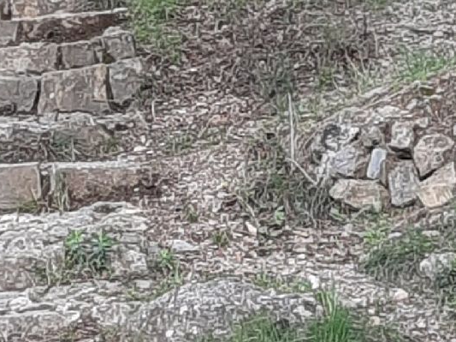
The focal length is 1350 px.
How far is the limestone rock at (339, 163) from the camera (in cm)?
349.0
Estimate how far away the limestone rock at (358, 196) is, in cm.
343.6
